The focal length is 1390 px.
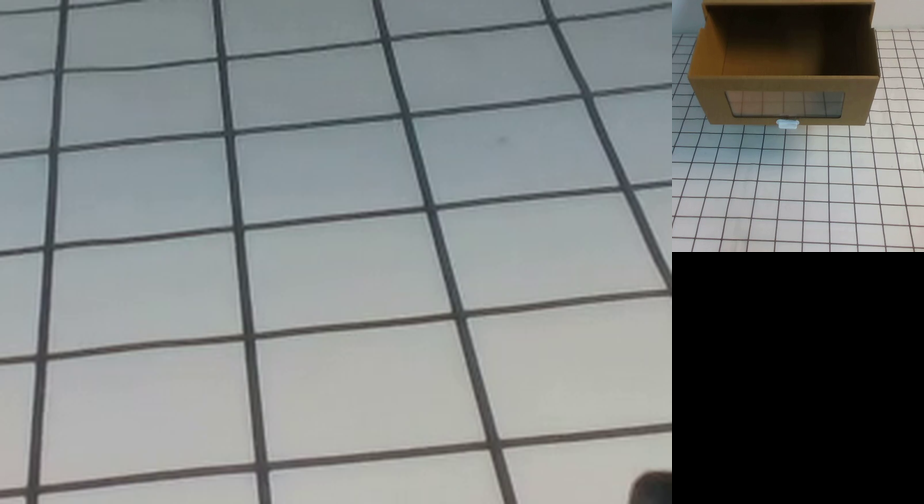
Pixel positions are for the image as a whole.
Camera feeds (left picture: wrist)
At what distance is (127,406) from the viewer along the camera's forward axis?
11.47 inches

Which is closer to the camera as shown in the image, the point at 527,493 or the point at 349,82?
the point at 527,493

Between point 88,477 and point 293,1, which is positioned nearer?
point 88,477

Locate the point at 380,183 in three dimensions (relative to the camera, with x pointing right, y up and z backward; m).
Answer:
(0.011, 0.017, -0.345)

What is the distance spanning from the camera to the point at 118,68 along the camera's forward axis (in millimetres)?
387

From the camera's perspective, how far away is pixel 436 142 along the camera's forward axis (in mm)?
357

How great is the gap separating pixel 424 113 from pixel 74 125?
3.63 inches

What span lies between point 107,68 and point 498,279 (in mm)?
135

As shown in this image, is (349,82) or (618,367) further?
(349,82)

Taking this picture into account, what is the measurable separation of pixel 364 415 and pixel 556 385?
4.0cm

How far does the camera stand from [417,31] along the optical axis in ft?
1.294

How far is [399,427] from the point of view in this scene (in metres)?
0.286

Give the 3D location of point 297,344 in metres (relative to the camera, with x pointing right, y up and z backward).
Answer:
(-0.008, -0.020, -0.304)

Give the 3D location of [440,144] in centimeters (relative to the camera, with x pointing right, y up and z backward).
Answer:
(2.6, 2.7, -35.6)

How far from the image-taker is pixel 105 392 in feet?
0.966

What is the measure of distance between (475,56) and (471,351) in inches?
4.38

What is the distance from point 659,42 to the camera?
0.386 m

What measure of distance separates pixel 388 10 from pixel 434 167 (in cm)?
7.3

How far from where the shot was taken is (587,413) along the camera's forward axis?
28.9 cm

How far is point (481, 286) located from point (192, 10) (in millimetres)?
141

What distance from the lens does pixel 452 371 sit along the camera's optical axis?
298mm
